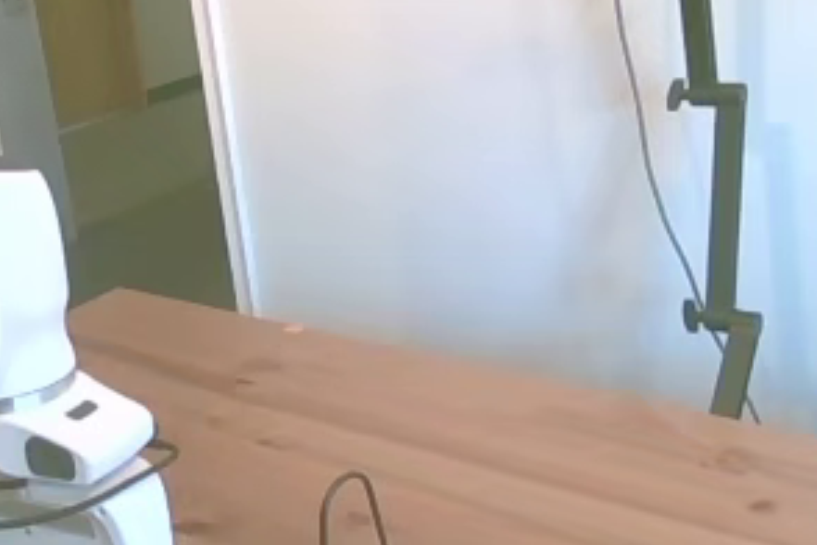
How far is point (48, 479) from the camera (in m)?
0.605
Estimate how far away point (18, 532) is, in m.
0.646
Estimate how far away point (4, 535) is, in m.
0.652
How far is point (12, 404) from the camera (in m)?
0.610
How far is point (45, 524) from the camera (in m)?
0.635
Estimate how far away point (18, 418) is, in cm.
61.0
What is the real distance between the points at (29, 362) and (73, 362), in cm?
3.6
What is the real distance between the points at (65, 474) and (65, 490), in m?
0.016
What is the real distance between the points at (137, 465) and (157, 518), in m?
0.031
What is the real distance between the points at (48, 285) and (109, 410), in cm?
8.3
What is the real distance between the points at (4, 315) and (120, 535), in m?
0.136
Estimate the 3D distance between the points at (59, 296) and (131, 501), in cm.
12.1
